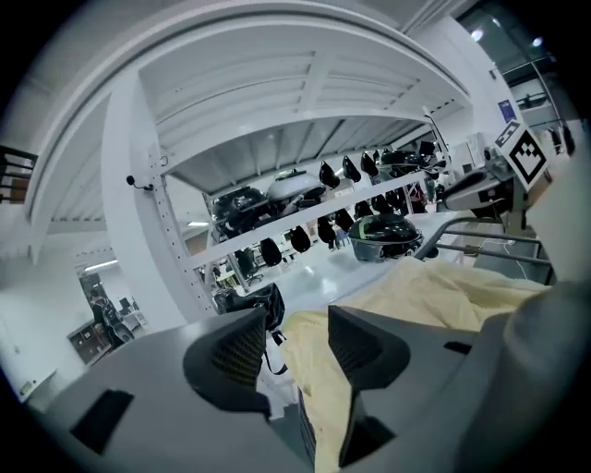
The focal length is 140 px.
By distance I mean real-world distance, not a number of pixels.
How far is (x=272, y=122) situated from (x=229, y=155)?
27.2 centimetres

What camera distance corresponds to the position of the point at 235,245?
0.525m

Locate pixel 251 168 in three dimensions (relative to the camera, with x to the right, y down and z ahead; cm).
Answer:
(-30.4, -50.0, 90.7)

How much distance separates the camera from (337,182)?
1.177 m

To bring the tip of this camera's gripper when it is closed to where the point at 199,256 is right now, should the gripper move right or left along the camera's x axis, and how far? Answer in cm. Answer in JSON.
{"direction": "left", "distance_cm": 39.2}

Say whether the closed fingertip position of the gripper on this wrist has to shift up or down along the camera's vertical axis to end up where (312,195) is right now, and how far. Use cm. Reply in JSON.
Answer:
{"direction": "up", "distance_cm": 25.6}

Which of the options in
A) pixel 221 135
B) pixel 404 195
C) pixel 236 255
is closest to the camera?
pixel 221 135

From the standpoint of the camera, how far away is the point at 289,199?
65.9cm

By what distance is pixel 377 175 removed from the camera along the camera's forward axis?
1186 millimetres

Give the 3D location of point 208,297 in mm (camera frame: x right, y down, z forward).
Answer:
(-374, 255, 525)

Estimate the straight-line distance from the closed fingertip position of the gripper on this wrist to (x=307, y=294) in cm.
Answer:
70.4

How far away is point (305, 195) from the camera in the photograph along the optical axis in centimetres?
61.2

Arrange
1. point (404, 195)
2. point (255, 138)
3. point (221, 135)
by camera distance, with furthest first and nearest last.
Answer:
point (404, 195), point (255, 138), point (221, 135)

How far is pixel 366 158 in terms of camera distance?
1.221 m

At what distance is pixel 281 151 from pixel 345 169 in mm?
713

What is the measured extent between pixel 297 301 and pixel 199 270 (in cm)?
52.1

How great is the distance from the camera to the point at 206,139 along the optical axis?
45.6cm

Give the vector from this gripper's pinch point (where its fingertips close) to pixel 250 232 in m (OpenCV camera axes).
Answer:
(-0.179, -0.080, 0.422)

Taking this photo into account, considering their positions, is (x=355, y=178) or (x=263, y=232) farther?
(x=355, y=178)

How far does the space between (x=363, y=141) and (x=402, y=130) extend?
15.55 inches

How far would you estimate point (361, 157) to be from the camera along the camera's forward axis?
1.261 meters

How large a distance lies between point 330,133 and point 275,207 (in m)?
0.620

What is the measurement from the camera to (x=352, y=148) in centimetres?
115.2

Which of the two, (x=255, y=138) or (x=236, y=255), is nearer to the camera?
(x=255, y=138)

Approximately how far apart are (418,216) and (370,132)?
97.6 cm

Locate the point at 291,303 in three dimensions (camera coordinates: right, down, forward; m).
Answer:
(-0.018, 0.358, 0.736)
